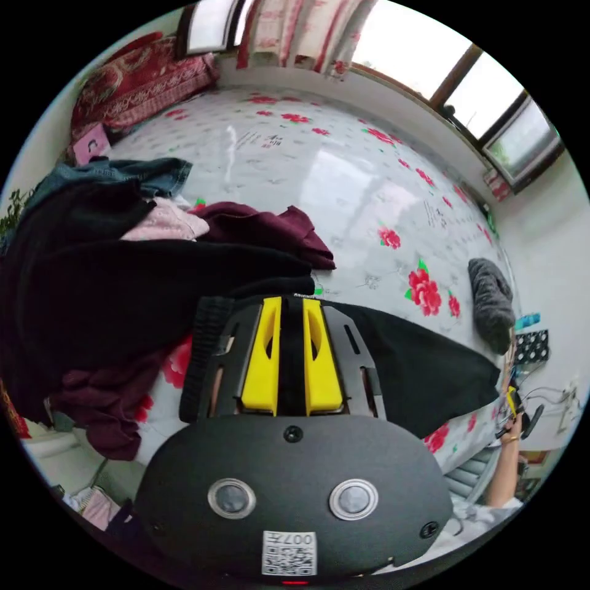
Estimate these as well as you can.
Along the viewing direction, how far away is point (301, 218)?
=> About 39.1 cm
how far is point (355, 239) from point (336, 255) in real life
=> About 9.1 cm
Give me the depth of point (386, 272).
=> About 44.3 cm
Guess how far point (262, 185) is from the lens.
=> About 43.9 cm
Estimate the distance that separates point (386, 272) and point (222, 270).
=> About 41.3 cm
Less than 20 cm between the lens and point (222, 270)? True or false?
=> False
